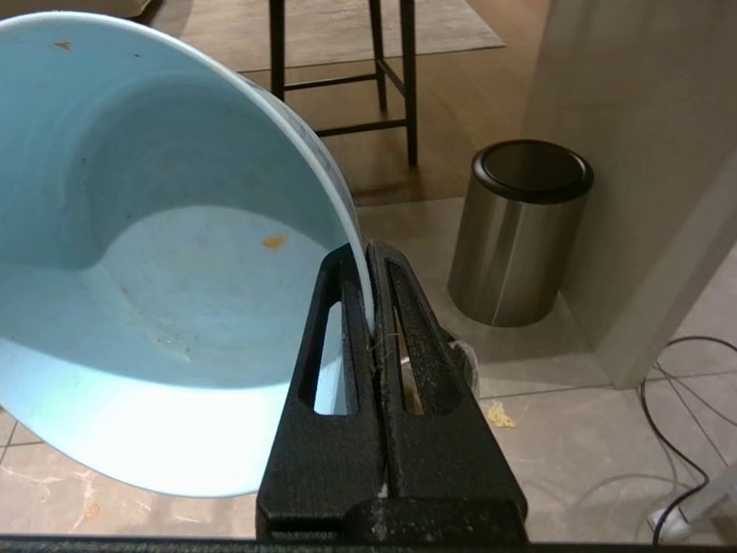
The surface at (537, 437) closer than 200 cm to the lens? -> Yes.
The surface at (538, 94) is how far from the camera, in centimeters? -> 111.1 cm.
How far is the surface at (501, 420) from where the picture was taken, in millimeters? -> 899 mm.
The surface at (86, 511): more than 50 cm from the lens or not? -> Yes.
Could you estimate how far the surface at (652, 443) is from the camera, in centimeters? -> 87.3 cm.
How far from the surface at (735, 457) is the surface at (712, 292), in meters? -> 0.390 m.
